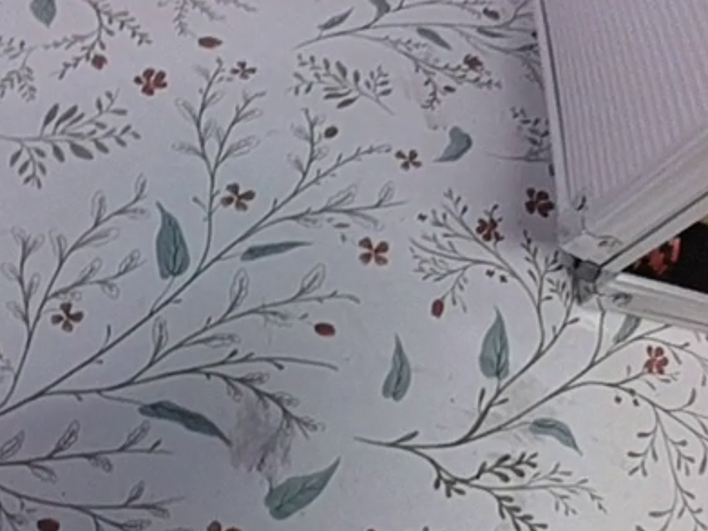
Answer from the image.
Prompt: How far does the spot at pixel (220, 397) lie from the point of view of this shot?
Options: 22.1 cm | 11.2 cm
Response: 22.1 cm

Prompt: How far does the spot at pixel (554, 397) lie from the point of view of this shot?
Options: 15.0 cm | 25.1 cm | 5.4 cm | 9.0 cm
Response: 25.1 cm

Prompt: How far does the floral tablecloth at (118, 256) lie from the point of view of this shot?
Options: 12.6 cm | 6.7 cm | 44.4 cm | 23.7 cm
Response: 23.7 cm

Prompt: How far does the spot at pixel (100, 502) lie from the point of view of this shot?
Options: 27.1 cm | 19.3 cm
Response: 19.3 cm

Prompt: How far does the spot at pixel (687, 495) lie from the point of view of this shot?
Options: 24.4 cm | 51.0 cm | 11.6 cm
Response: 24.4 cm

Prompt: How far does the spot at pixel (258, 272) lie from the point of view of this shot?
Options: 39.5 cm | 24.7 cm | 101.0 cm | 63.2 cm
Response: 24.7 cm

